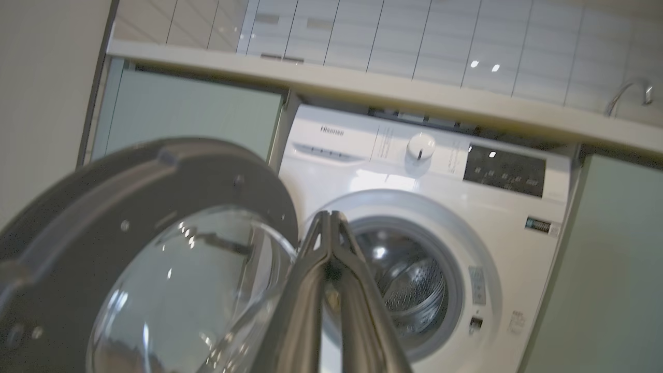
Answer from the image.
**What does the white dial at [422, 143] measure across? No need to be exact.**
About 52 millimeters

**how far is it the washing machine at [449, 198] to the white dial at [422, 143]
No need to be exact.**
About 122 millimeters

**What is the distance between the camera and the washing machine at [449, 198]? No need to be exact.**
About 496 millimeters

